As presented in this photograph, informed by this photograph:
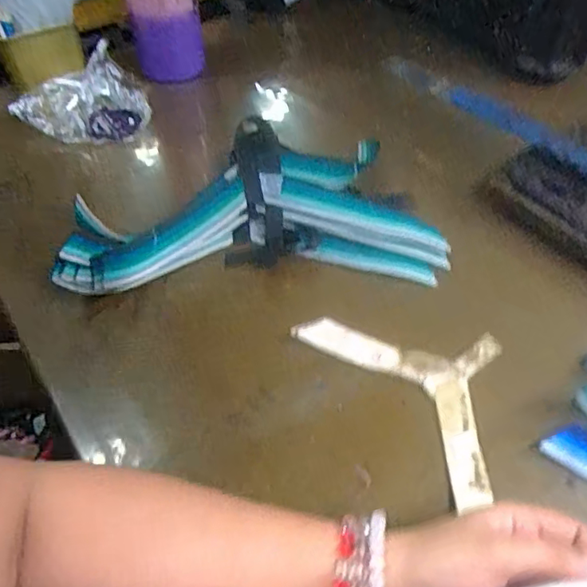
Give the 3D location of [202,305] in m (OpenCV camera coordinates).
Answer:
(-0.085, 0.011, 0.516)

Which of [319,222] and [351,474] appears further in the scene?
[319,222]

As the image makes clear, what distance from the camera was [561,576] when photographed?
277mm

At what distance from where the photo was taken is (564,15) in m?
0.76

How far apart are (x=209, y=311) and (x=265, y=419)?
0.13m

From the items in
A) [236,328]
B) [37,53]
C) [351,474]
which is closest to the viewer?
[351,474]

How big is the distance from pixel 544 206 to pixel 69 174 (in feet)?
1.94

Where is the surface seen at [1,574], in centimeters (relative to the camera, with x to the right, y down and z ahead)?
(-15.1, 14.5, 28.3)

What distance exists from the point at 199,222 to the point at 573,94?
26.99 inches

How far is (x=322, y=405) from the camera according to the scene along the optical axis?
42.4cm

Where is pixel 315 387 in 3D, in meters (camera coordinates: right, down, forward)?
(0.017, 0.074, 0.433)

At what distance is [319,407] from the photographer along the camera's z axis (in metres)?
0.42

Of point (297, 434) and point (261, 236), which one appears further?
point (261, 236)

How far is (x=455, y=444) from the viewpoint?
0.40 metres

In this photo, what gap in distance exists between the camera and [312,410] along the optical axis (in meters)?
0.42

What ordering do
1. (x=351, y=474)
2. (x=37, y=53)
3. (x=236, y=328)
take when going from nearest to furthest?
(x=351, y=474) < (x=236, y=328) < (x=37, y=53)

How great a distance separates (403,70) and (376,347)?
480 mm

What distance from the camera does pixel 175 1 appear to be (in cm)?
74.2

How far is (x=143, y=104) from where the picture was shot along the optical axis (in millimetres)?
702

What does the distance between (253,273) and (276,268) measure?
23 millimetres

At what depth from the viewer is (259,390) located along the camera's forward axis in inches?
17.51

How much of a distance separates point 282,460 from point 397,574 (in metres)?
0.13

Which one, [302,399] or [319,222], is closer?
[302,399]
